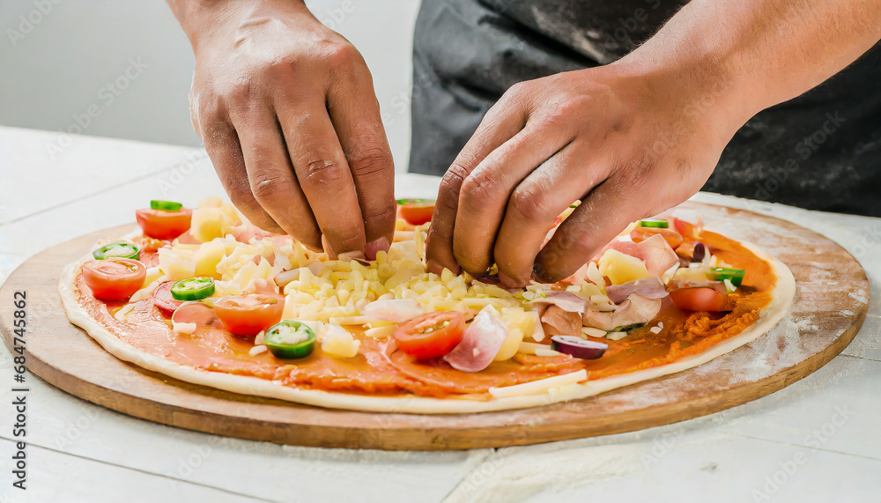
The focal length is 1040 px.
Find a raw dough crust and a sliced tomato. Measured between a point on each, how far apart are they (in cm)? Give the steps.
Raw dough crust: at (418, 401), depth ≈ 44.8 cm
Sliced tomato: at (431, 334), depth ≈ 47.5 cm
Offset across the image ≈ 2.7 cm
Depth offset = 47.5 - 44.8 = 2.7 cm
Total distance = √(offset across the image² + depth offset²) = √(2.7² + 2.7²) = 3.8 cm
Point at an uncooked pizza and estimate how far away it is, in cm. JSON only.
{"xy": [414, 314], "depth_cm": 50.9}
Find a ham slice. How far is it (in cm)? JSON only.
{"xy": [624, 314], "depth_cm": 52.1}
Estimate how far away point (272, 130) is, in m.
0.517
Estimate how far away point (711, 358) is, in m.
0.487
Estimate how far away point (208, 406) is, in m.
0.447
